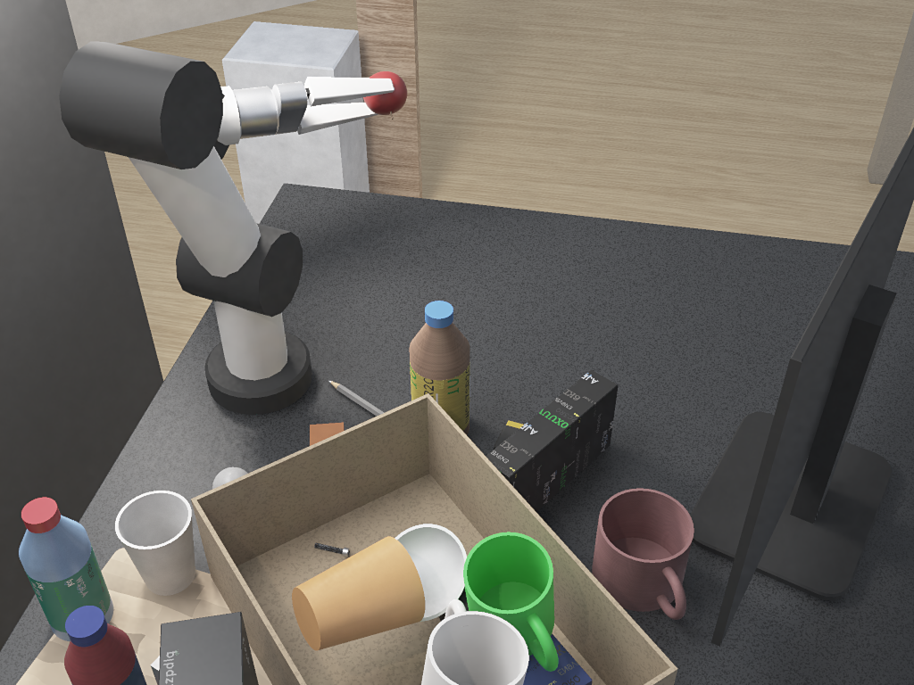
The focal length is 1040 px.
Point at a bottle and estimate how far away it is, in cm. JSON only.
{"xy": [61, 565], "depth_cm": 92.3}
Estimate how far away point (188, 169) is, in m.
0.960
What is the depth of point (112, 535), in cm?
109.2
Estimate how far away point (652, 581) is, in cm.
98.8
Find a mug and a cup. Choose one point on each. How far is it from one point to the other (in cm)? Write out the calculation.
Mug: at (646, 538), depth ≈ 108.0 cm
Cup: at (154, 528), depth ≈ 104.0 cm
Difference across the image ≈ 49.8 cm
Depth difference = 108.0 - 104.0 = 4.0 cm
Straight-line distance = √(difference across the image² + depth difference²) = √(49.8² + 4.0²) = 50.0 cm
